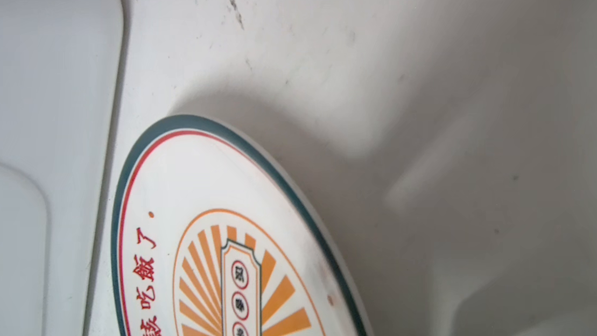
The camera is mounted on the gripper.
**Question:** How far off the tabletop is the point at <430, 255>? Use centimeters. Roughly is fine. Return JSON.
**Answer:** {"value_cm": 0}

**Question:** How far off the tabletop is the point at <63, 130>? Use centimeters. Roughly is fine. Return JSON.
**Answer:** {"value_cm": 3}

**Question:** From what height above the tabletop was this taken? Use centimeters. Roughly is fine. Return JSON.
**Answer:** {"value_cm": 9}

